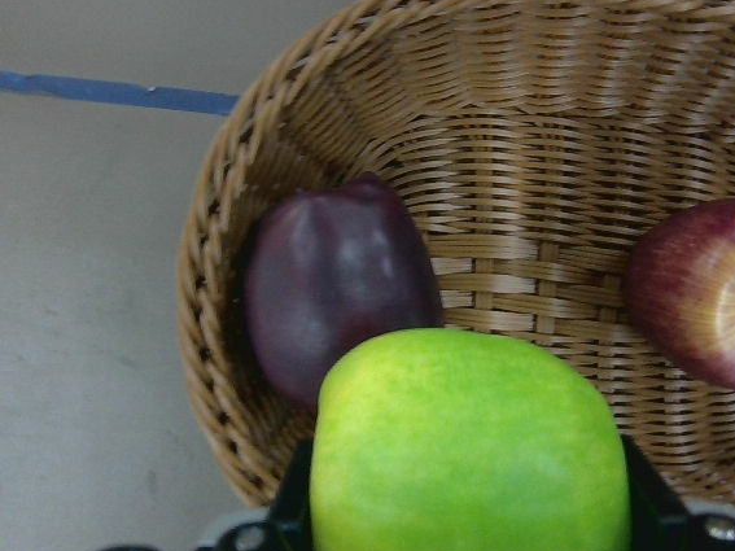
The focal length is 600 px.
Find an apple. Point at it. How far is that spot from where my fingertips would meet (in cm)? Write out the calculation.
Where the fingertips would meet: at (461, 463), depth ~ 16.0 cm
Apple: at (464, 444), depth ~ 12.8 cm
Ahead = object depth - fingertip depth = 12.8 - 16.0 = -3.2 cm
Right of the fingertips ~ -0.2 cm
Down from the fingertips ~ -1.6 cm
Straight-line distance = sqrt(ahead**2 + right**2 + down**2) = sqrt((-3.2)**2 + (-0.2)**2 + (-1.6)**2) = 3.6 cm
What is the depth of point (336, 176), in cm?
27.1
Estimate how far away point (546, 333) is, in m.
0.28
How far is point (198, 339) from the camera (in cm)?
21.5
